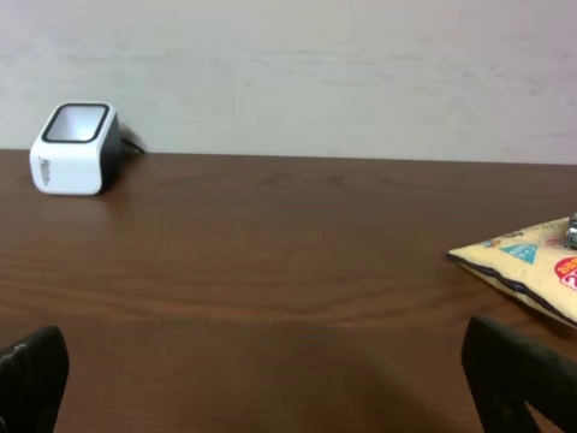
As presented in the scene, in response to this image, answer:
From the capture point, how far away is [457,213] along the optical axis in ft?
1.598

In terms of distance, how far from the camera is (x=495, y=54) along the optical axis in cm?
54.6

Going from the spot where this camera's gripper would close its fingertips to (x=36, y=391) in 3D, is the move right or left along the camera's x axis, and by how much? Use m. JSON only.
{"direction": "left", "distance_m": 0.044}

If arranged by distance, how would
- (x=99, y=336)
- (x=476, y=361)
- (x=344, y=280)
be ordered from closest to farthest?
1. (x=476, y=361)
2. (x=99, y=336)
3. (x=344, y=280)

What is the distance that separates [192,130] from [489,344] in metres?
0.550

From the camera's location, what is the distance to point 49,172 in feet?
1.475

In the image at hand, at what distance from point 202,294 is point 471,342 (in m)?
0.276

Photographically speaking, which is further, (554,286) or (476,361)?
(554,286)

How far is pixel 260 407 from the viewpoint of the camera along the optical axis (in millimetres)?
255

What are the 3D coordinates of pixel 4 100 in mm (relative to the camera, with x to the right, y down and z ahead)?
(-423, -173, 542)

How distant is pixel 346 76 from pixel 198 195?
26.4 cm

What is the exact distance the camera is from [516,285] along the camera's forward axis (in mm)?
344

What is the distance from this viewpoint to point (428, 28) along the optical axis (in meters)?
0.524

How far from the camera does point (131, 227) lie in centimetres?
42.1

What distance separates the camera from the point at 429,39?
531 millimetres

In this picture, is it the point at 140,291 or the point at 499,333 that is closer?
the point at 499,333

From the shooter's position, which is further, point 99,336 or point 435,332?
point 435,332

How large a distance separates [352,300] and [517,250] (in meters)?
0.154

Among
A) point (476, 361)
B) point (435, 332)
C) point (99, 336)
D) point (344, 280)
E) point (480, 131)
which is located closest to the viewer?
point (476, 361)

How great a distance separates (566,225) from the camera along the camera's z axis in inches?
15.98

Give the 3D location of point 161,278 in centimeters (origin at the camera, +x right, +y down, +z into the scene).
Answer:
(-11.8, 5.8, 35.5)

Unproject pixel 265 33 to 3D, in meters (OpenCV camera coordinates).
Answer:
(-0.032, -0.244, 0.515)

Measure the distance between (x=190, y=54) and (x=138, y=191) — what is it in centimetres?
20.2

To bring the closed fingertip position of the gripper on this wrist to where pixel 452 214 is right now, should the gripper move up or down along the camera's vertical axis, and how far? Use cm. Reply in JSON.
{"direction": "up", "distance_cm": 3.7}

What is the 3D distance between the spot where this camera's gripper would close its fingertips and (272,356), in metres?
0.208

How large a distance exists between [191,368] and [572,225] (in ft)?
1.141

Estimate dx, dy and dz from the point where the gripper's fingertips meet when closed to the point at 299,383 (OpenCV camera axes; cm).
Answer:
(1.6, 8.2, 17.9)
